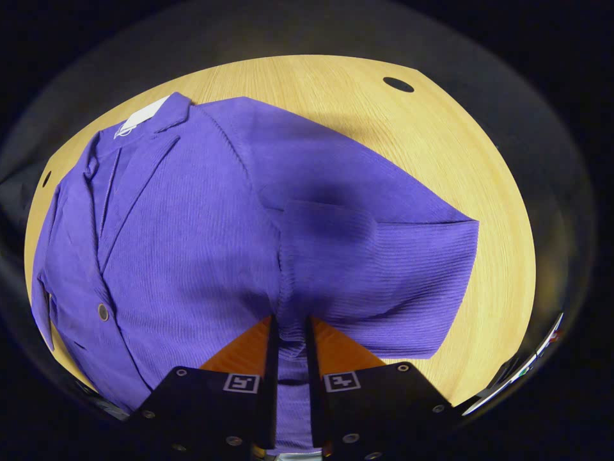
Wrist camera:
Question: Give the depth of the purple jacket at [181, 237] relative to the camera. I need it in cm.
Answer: ~14.8 cm.

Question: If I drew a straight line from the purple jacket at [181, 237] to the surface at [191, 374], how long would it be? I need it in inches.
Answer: ~4.9 in.

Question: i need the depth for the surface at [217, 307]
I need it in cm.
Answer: ~13.3 cm.

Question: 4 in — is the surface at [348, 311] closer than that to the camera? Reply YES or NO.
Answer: NO.

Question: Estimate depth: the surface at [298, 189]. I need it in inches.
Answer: ~6.4 in.

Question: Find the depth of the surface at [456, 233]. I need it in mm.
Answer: ~149 mm.

